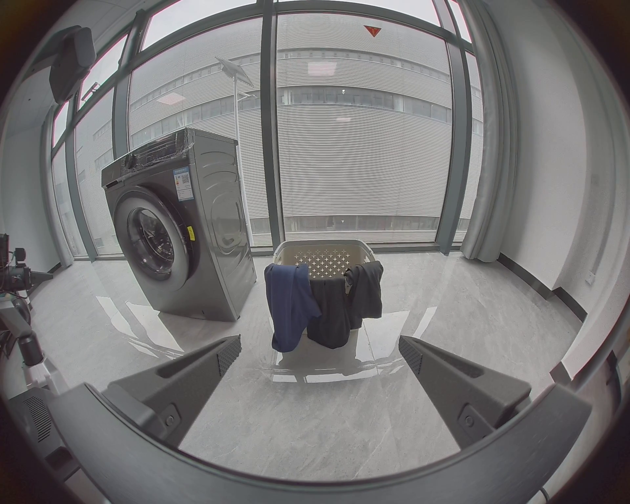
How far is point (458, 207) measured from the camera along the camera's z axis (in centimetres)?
115.6

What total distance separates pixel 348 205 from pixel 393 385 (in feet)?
3.900

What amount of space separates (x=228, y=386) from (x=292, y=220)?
1158mm

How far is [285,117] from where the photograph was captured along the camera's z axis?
0.997 metres

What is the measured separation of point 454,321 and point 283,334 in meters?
0.857

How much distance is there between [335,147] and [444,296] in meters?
1.234

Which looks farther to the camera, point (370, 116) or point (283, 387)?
point (370, 116)

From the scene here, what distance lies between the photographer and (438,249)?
1.419m

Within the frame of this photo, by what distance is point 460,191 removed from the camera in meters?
1.096

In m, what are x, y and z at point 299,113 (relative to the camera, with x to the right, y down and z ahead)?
(-0.115, -0.970, 0.988)

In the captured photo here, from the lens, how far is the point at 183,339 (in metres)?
0.647

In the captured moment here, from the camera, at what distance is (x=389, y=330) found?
0.719 m

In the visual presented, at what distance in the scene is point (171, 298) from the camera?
695mm

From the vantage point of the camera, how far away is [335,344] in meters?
0.619

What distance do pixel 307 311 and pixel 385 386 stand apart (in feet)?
1.318

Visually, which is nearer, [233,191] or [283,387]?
[283,387]

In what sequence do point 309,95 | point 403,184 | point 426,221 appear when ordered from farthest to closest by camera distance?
point 426,221 > point 403,184 > point 309,95

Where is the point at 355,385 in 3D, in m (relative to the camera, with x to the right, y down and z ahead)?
(0.142, 0.478, 0.507)

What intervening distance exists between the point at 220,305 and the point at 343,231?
1.063 m

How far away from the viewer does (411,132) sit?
104.7 cm

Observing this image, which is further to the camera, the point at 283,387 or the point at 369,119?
the point at 369,119

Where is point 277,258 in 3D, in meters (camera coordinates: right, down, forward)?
(-0.153, 0.028, 0.678)

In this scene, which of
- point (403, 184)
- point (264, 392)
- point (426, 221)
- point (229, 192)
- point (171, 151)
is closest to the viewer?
point (171, 151)
